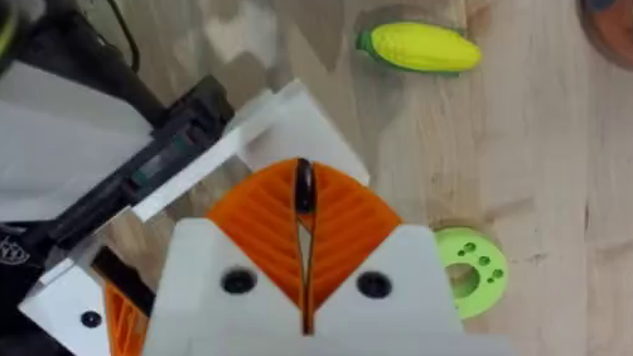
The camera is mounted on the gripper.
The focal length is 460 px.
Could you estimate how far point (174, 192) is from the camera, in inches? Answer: about 7 inches
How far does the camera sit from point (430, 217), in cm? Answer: about 40 centimetres
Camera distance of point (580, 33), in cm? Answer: about 35 centimetres
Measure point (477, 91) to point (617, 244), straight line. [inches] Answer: about 8 inches
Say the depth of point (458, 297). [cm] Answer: about 41 centimetres
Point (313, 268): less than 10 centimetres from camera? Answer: nope
